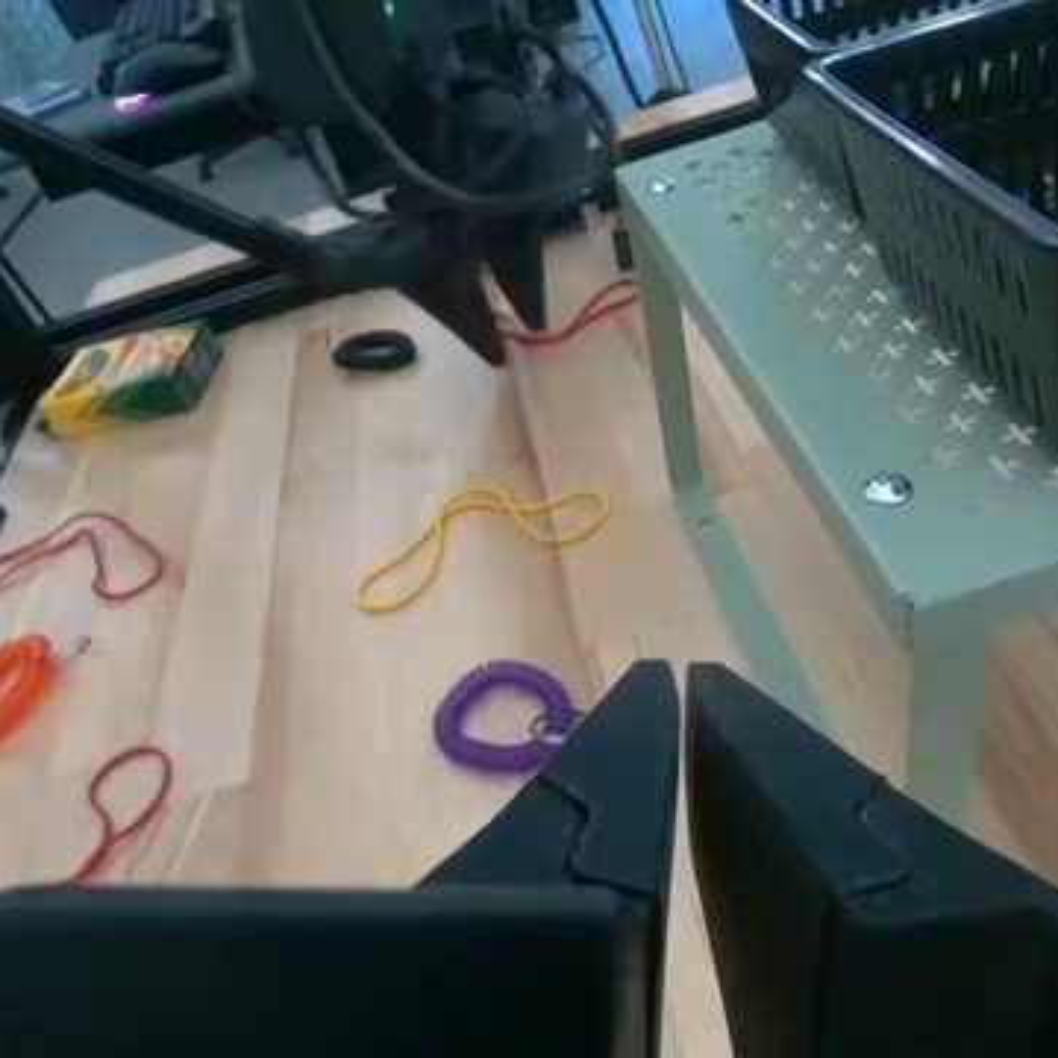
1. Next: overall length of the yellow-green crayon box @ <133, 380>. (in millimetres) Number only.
113
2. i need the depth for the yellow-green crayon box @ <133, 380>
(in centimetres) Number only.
59.6
